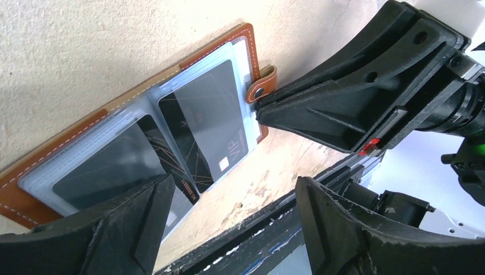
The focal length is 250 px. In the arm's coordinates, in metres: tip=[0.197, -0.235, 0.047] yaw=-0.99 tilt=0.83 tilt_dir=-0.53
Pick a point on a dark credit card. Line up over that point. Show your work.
Dark credit card: at (208, 123)
Spot straight below the gripper: (201, 158)
Error right in the picture ~ 0.007 m
Error up in the picture ~ 0.024 m
Picture right, in the arm's axes = (cos(yaw), sin(yaw)) = (cos(-0.99), sin(-0.99)) = (0.549, -0.836)
Picture up, in the arm's axes = (-sin(yaw), cos(yaw)) = (0.836, 0.549)
Move = error right * picture right + error up * picture up = 0.007 * (0.549, -0.836) + 0.024 * (0.836, 0.549) = (0.024, 0.007) m
Goal = tip + move = (0.197, -0.235) + (0.024, 0.007) = (0.221, -0.228) m
Length of the move = sqrt(0.024**2 + 0.007**2) = 0.025 m
Lined up before the move (within 0.02 m)? 0.025 >= 0.02, so no
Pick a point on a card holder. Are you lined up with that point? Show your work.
Card holder: at (14, 195)
Spot straight below the gripper: (201, 158)
Error right in the picture ~ -0.091 m
Error up in the picture ~ 0.023 m (measured in the arm's xy plane; from this camera angle, the point appears below the landing spot)
Picture right, in the arm's axes = (cos(yaw), sin(yaw)) = (cos(-0.99), sin(-0.99)) = (0.549, -0.836)
Picture up, in the arm's axes = (-sin(yaw), cos(yaw)) = (0.836, 0.549)
Move = error right * picture right + error up * picture up = -0.091 * (0.549, -0.836) + 0.023 * (0.836, 0.549) = (-0.031, 0.089) m
Goal = tip + move = (0.197, -0.235) + (-0.031, 0.089) = (0.166, -0.146) m
Length of the move = sqrt((-0.031)**2 + 0.089**2) = 0.094 m
Lined up (within 0.02 m)? 0.094 >= 0.02, so no
